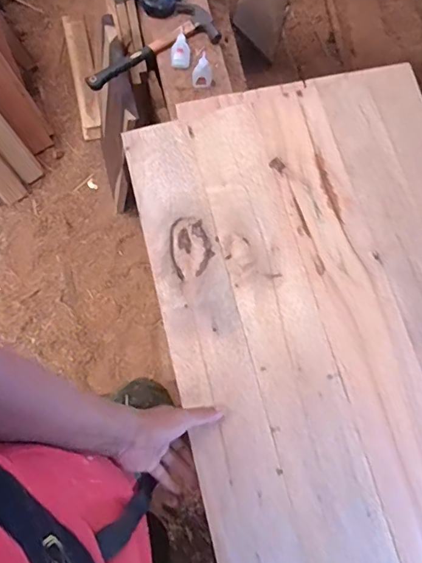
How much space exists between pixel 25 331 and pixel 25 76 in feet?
3.198

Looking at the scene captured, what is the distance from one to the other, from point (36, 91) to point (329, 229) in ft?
4.889

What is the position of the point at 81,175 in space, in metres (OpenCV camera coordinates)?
(-0.465, -0.380, 1.624)

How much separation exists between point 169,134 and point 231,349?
35.0cm

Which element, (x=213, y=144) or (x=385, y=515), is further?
(x=213, y=144)

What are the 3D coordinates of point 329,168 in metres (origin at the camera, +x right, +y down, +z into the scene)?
(0.184, -0.176, 0.715)

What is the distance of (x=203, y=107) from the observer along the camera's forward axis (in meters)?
0.757

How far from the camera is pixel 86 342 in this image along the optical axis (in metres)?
1.532

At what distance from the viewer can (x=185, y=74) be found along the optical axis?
0.900m

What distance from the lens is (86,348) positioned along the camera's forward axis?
5.015 ft

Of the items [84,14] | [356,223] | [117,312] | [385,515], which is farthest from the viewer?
[84,14]

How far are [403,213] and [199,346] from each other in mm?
362

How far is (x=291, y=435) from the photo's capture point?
0.629m

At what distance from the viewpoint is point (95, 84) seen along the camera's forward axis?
86.6cm

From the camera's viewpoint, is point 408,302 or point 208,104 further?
point 208,104

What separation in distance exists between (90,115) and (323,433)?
1.406 m

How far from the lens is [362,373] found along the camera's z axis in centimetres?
64.3

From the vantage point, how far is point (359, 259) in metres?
0.680

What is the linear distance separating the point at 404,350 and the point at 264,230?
0.827ft

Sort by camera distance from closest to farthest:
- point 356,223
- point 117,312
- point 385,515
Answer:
point 385,515
point 356,223
point 117,312

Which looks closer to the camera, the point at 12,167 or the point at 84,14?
the point at 12,167

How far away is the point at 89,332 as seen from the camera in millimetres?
1537

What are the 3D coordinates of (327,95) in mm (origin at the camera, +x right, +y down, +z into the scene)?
(192, -306, 749)
